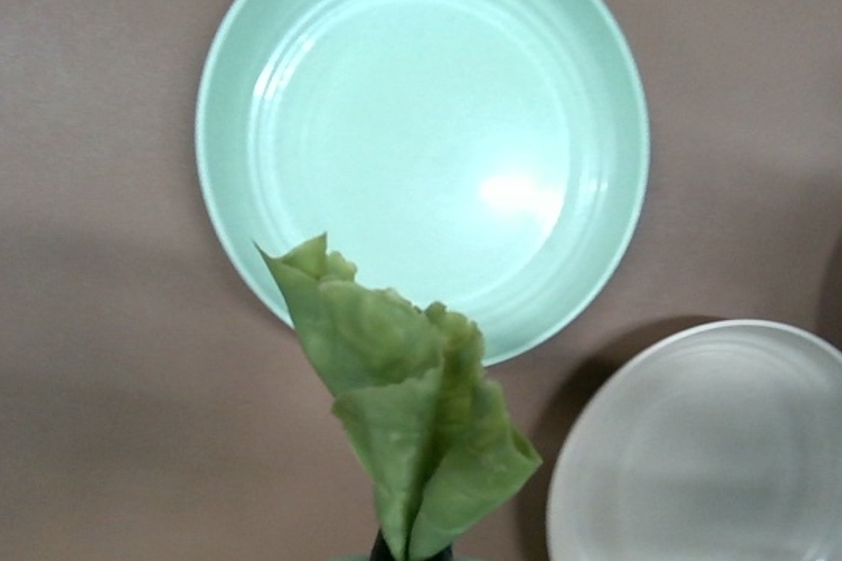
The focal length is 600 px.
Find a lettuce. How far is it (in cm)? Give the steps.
Pixel: (406, 414)
Endpoints: (333, 411), (483, 346)
Span in the image = √((483 − 333)² + (411 − 346)²) = 163 px
Physical span ≈ 3.2 cm
Depth = focal length × physical span ÷ span in the image = 600 × 3.2 ÷ 163 = 11.8 cm
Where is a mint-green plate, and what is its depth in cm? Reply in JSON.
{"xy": [421, 140], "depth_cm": 27.8}
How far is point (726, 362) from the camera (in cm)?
31.9
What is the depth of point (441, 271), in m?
0.29
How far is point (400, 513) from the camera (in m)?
0.12
